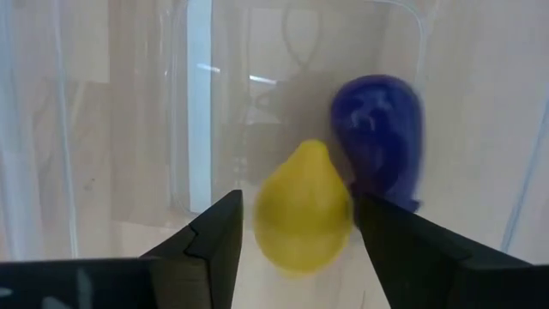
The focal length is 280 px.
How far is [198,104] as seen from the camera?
0.469ft

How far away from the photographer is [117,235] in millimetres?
164

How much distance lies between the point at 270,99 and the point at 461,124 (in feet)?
0.306

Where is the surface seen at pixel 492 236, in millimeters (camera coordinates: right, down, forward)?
(115, 41, 143)

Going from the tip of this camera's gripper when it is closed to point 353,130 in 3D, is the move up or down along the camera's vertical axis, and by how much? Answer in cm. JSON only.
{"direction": "up", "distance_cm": 2.9}

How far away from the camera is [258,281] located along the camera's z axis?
0.161m

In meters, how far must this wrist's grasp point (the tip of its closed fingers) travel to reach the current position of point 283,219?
0.009

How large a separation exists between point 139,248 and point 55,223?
54mm

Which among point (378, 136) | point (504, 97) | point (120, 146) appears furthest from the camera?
point (120, 146)

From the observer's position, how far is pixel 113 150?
0.502 ft

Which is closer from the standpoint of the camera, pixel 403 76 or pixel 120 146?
pixel 403 76

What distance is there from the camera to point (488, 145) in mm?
135

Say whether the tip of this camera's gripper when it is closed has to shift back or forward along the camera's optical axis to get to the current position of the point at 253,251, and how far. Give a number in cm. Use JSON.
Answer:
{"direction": "forward", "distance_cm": 4.8}

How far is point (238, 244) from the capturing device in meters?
0.093

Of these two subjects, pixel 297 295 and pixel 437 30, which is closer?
pixel 437 30

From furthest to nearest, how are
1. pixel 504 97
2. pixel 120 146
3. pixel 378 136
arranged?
pixel 120 146, pixel 504 97, pixel 378 136

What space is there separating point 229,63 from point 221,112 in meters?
0.025

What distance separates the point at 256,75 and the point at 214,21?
33mm

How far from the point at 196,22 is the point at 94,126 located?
0.079 meters

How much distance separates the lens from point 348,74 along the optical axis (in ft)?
0.439

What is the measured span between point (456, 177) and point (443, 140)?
2.1 centimetres

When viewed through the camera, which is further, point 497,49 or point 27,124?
point 27,124

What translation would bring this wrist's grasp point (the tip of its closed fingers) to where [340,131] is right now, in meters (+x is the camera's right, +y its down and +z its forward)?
(0.018, -0.029, 0.006)

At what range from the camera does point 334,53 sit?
0.132 m

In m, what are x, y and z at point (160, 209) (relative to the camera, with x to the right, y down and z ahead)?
(-0.063, 0.030, 0.157)

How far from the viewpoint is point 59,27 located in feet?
0.470

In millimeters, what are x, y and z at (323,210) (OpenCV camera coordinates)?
(20, 21, 108)
